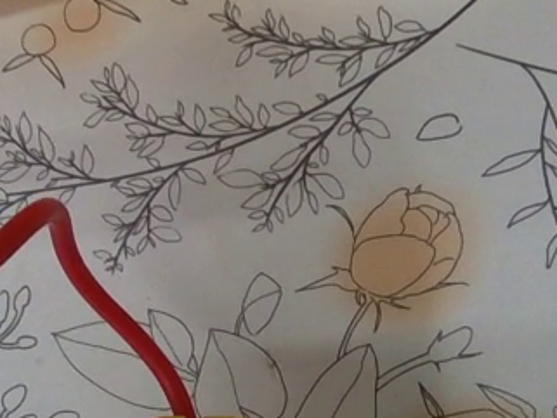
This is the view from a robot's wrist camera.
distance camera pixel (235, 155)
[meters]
About 0.113 m
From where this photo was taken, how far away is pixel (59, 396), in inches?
About 4.5 in
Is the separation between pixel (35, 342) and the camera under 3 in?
No
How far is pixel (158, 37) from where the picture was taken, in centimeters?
About 11.3 cm
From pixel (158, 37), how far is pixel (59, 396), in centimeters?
About 6.4 cm
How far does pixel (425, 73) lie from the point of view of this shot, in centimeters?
About 11.2 cm
